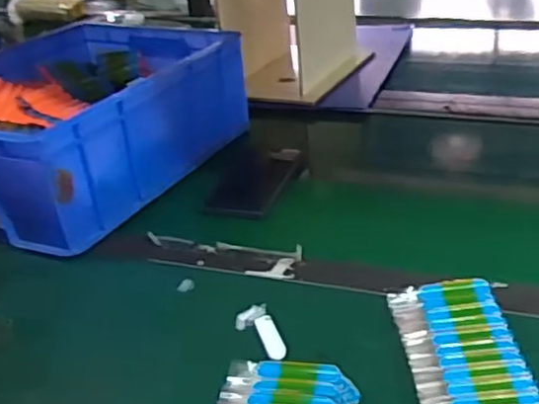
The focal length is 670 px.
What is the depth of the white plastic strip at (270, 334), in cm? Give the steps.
Edge pixels: (259, 316), (282, 360)
Actual size ≈ 4.4 cm
Apparent size = √((282 - 259)² + (360 - 316)²) = 50 px
Distance from the camera = focal length · actual size / apparent size = 670 · 4.4 / 50 = 59.0 cm
